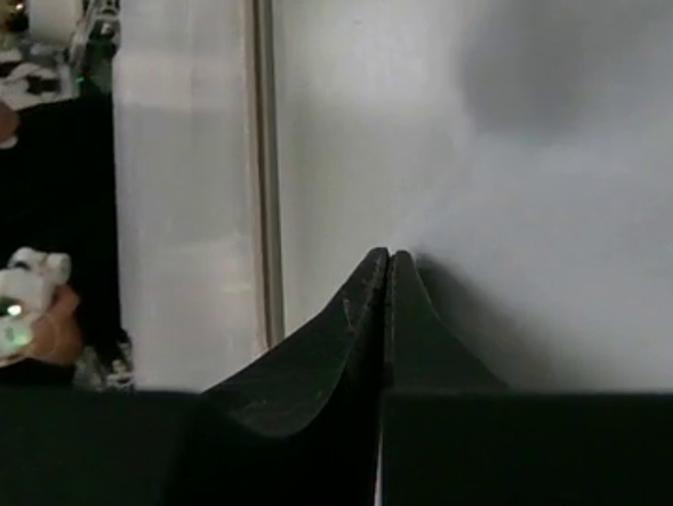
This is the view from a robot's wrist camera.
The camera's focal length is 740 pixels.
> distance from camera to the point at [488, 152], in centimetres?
17.2 cm or so.
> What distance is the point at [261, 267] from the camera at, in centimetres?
Roughly 34.2 cm from the viewpoint.
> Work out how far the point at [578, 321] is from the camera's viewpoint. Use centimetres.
It's roughly 14.6 cm from the lens.
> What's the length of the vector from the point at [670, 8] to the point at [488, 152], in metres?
0.062 m or so.
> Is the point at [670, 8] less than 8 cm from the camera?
Nope
